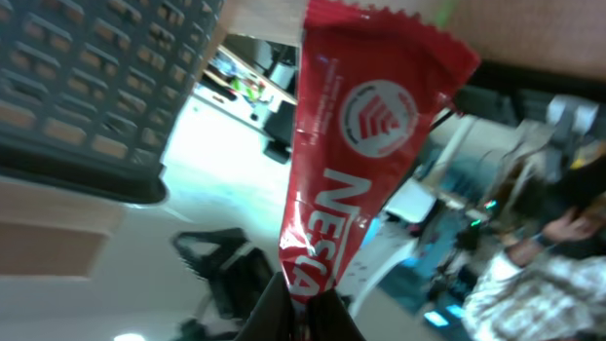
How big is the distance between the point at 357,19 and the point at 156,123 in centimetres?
29.7

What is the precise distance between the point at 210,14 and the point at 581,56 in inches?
12.18

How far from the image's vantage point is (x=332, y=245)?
7.9 centimetres

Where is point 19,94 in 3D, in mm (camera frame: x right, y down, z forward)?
(-215, -58, 237)

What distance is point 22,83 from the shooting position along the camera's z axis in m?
0.24

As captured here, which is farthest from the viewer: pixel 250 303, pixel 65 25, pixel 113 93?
pixel 250 303

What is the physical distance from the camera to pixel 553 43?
203mm

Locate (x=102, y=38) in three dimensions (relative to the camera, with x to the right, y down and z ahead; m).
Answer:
(-0.168, -0.111, 0.261)

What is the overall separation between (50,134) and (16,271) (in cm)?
64.0

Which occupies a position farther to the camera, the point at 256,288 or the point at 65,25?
the point at 256,288

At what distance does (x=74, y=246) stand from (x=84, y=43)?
0.68m

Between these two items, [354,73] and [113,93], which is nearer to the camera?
[354,73]

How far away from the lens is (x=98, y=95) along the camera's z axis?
10.73 inches

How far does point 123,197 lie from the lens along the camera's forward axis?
0.30m

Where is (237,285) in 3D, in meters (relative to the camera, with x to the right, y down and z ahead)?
(-0.069, 0.121, 0.331)

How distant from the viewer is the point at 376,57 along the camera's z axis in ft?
0.22

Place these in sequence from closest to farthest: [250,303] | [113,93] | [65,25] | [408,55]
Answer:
[408,55] < [65,25] < [113,93] < [250,303]

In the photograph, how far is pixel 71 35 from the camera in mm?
246

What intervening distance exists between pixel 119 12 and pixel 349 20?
0.28 m

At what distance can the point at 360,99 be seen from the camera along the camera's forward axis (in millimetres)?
69

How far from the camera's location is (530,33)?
0.675 ft

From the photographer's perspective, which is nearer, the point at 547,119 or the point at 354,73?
the point at 354,73
